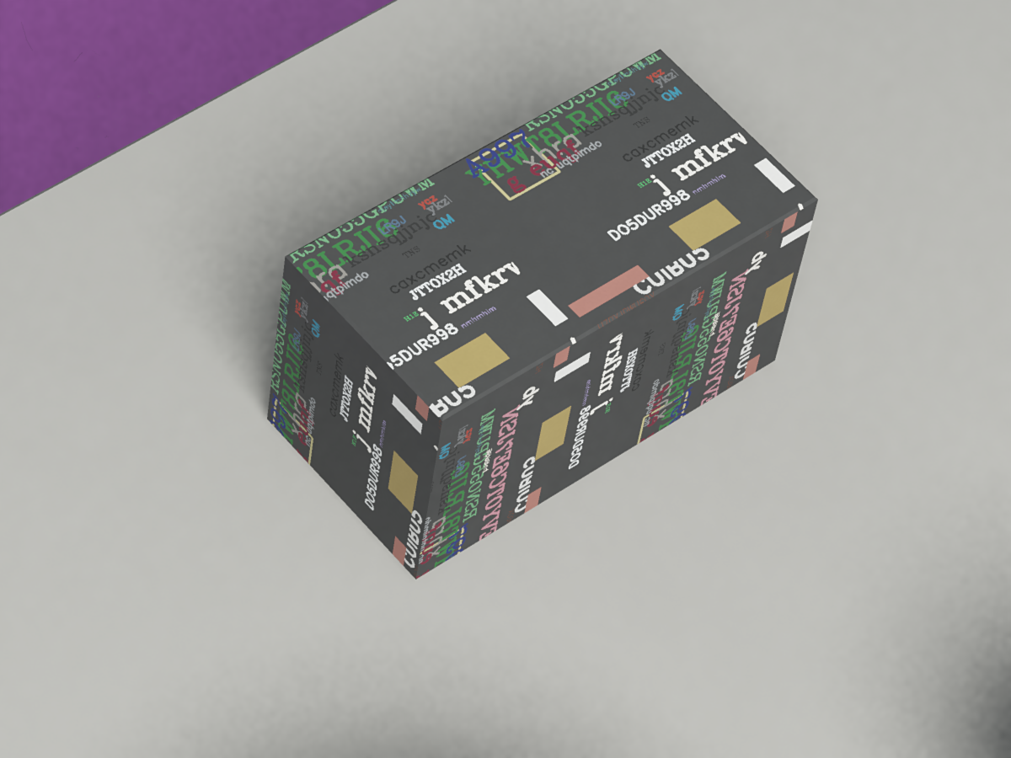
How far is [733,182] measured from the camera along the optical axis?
1077 millimetres

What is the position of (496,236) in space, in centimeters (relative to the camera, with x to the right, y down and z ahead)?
(-0.2, -3.7, 105.6)

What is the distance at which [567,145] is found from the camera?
1.078 metres

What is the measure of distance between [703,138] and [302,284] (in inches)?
4.67

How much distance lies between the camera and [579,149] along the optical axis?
1078 millimetres

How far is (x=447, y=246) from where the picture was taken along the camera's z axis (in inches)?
41.43

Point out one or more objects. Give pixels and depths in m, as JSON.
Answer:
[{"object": "box", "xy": [536, 310], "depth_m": 1.043}]

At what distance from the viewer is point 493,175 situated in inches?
42.08

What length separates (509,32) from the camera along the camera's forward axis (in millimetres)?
1197

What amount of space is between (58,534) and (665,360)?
0.546 feet

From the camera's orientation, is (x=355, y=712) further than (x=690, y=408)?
No

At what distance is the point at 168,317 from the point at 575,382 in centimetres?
12.8

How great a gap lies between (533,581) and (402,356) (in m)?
0.084

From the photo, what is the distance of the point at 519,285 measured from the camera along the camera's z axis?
3.435 feet

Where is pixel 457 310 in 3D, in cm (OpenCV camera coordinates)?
(-1.2, -1.7, 104.0)

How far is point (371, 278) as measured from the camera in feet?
3.422
